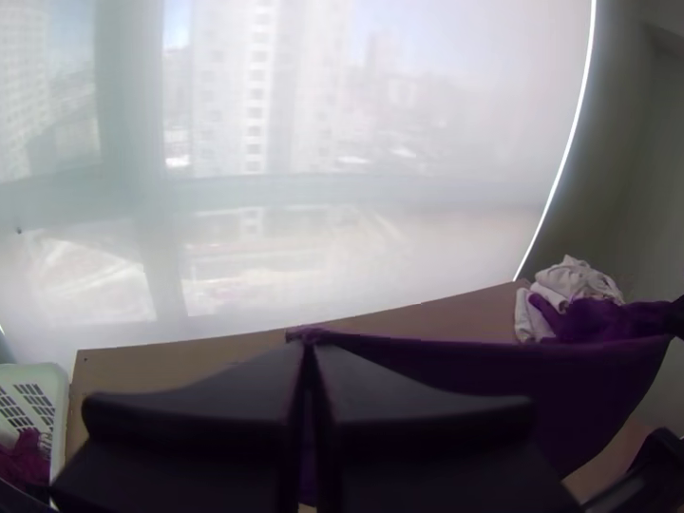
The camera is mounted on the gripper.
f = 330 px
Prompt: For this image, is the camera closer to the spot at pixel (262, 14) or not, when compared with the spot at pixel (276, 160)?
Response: Yes.

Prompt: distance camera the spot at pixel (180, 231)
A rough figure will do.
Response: About 69 centimetres.

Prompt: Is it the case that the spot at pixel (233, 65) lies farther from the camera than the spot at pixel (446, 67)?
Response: No.

